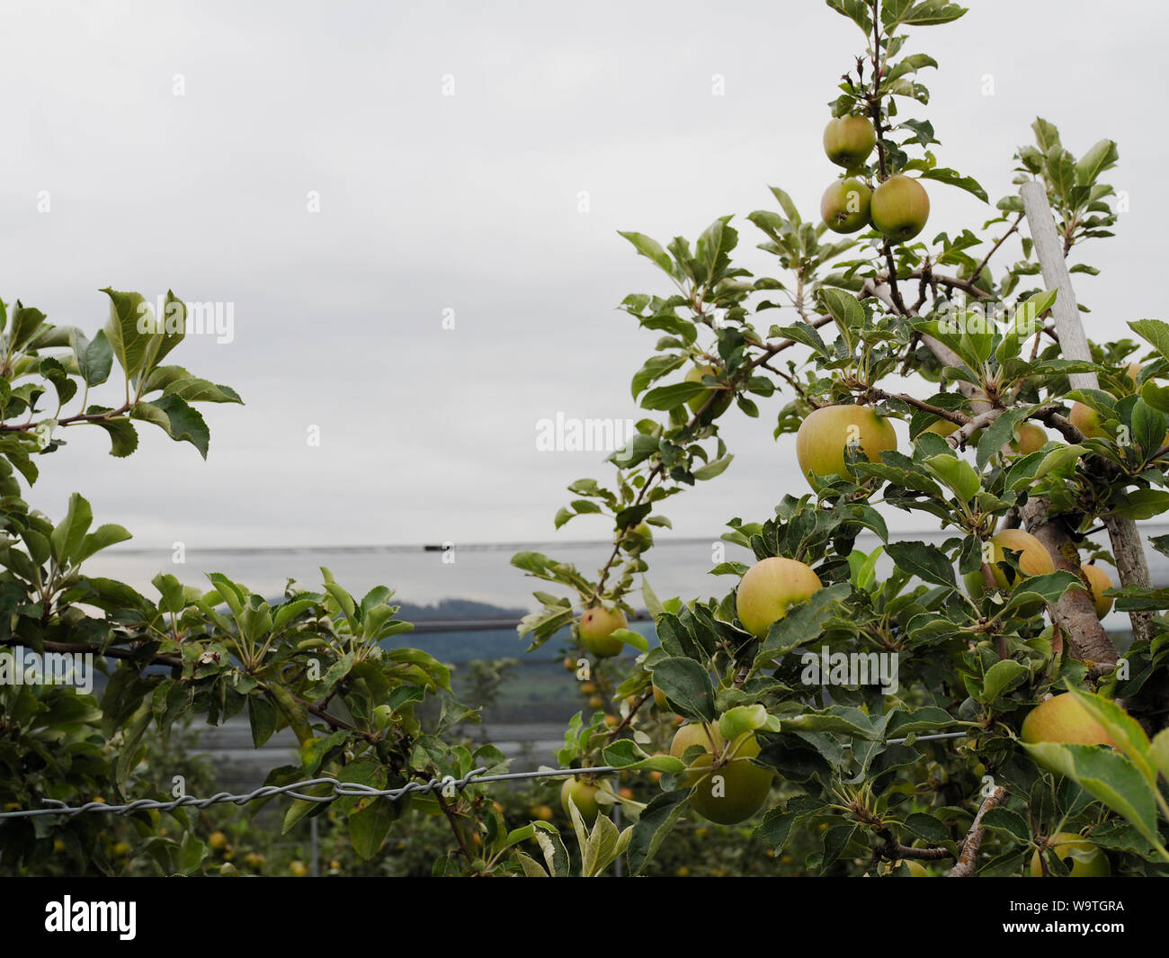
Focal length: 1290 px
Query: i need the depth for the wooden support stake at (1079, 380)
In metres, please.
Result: 1.073
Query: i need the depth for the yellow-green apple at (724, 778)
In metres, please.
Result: 0.922
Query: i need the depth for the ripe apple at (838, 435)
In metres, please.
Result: 1.012
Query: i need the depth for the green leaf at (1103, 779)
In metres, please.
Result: 0.585
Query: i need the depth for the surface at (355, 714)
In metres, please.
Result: 1.141
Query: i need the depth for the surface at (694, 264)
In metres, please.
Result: 1.279
